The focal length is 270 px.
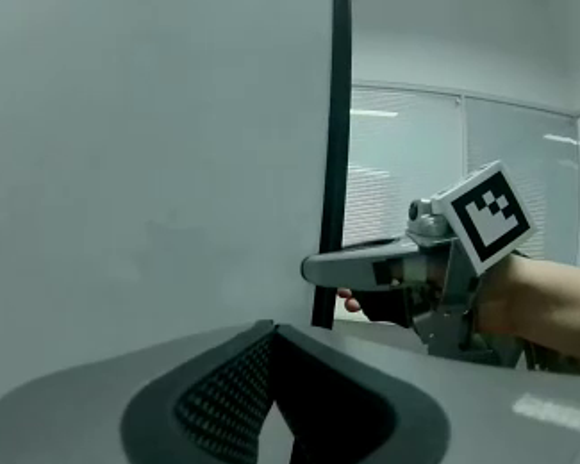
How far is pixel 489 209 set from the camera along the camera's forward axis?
0.171 metres

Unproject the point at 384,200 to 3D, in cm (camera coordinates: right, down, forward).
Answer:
(73.3, -23.1, 202.8)

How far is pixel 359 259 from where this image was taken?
0.731ft

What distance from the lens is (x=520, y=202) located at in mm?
166

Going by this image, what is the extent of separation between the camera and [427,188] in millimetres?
1978

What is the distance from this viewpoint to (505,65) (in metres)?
1.788

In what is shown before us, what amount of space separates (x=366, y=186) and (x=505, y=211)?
1.949 meters

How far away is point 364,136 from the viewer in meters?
2.009

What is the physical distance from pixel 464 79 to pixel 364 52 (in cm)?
89.5

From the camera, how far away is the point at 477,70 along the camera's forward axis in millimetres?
1833

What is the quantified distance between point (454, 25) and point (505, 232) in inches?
110.06

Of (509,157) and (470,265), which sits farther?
(509,157)

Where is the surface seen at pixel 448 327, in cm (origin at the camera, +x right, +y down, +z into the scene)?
(13.9, 8.6, 21.8)

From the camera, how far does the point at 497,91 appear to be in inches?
72.00

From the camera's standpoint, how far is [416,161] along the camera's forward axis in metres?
1.972

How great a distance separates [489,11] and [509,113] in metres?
1.062

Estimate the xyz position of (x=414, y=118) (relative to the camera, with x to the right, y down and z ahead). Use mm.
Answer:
(1014, -883, 1944)

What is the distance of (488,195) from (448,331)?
0.401 ft

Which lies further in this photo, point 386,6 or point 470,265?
point 386,6

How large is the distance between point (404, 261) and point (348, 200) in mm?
1902
